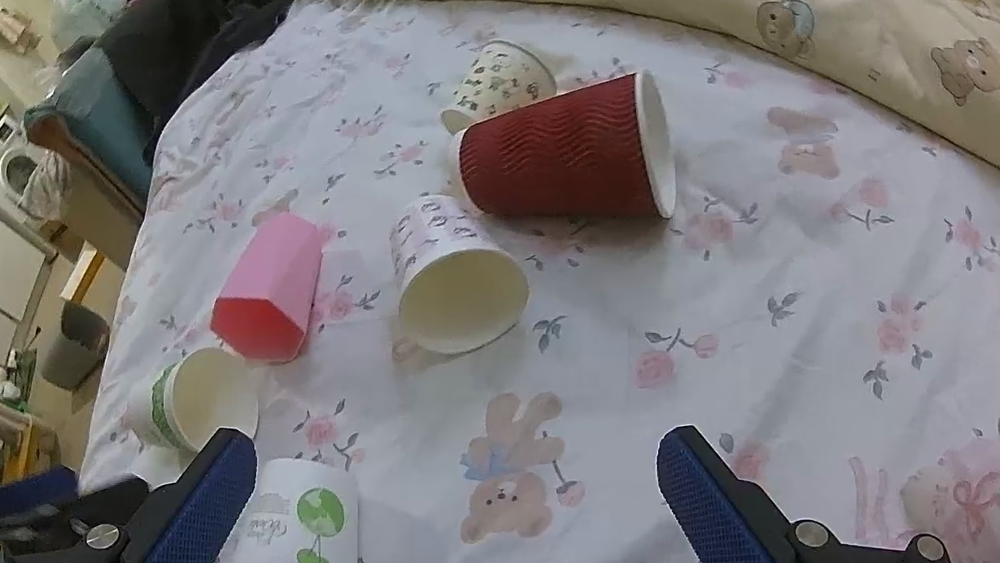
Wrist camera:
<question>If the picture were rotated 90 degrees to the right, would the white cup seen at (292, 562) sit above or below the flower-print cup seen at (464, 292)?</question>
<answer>above</answer>
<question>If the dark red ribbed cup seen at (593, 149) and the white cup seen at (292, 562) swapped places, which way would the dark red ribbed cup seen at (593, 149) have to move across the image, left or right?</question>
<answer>left</answer>
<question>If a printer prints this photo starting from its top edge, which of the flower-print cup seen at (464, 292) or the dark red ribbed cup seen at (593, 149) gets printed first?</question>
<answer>the dark red ribbed cup</answer>
